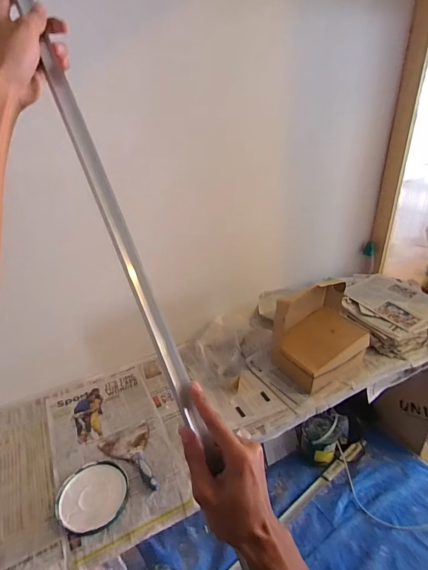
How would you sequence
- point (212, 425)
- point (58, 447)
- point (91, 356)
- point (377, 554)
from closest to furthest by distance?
1. point (212, 425)
2. point (58, 447)
3. point (91, 356)
4. point (377, 554)

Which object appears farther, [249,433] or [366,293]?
[366,293]

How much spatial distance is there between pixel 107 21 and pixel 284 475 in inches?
81.43

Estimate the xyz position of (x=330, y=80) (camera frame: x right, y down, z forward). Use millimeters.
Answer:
(461, -809, 1352)

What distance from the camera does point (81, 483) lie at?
35.44 inches

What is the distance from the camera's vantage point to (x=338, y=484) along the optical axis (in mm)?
1717

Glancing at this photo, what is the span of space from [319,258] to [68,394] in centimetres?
128.4

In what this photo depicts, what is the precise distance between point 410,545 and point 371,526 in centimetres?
16.5

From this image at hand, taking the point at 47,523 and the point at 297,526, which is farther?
the point at 297,526

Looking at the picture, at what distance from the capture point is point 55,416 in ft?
3.645

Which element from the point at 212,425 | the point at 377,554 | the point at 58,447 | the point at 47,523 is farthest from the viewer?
the point at 377,554

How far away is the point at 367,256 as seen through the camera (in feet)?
5.740

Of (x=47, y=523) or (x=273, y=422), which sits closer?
(x=47, y=523)

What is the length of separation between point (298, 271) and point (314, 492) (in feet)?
3.614

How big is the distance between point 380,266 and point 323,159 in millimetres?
660

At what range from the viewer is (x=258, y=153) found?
1.532 m

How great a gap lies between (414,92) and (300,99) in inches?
18.09

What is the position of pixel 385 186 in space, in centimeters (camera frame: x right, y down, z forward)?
(79.7, -46.1, 159.2)

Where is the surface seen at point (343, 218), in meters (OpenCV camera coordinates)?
(0.628, -0.324, 1.655)

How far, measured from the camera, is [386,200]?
1631mm

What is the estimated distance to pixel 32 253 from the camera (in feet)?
3.978

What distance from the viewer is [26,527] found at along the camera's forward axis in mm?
816

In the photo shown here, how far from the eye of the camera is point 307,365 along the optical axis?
115.5 centimetres
